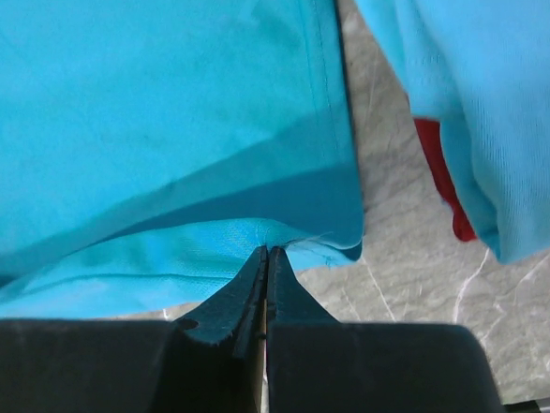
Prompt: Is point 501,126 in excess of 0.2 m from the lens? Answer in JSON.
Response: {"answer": false}

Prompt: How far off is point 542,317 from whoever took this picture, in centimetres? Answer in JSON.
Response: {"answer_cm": 24.0}

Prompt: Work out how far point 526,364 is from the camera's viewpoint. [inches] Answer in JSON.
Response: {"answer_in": 10.1}

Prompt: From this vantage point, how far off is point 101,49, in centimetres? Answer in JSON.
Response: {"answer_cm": 22.0}

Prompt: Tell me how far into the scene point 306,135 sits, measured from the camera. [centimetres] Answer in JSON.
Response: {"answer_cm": 21.8}

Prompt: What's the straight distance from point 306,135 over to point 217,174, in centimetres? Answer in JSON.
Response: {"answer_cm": 6.2}

